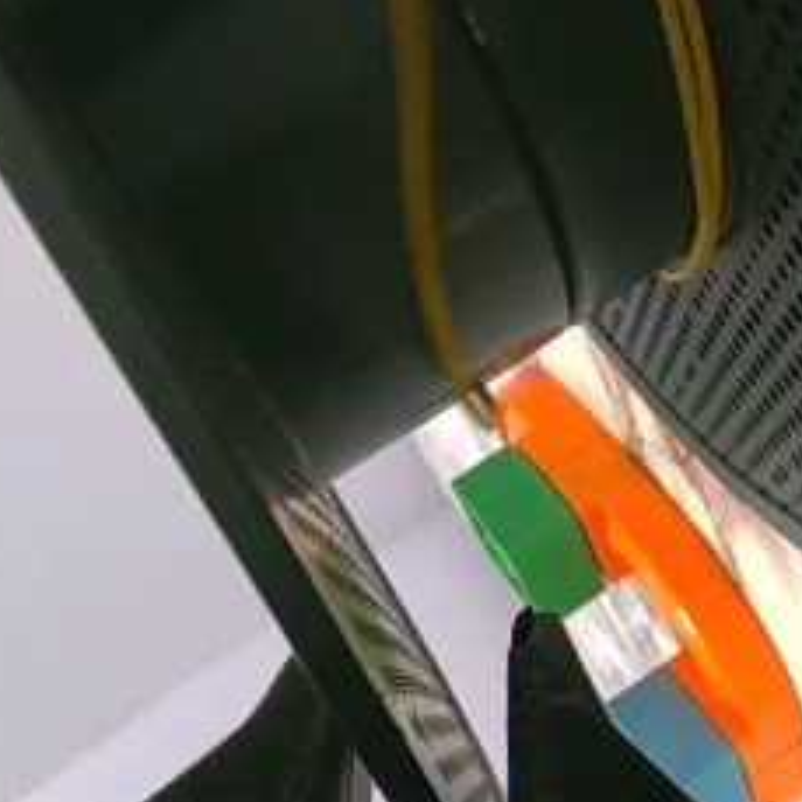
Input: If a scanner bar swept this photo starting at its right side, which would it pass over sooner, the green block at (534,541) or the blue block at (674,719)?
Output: The blue block.
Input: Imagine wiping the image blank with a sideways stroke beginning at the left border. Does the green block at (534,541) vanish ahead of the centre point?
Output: No.
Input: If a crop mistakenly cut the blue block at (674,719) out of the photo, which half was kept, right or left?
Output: Left.
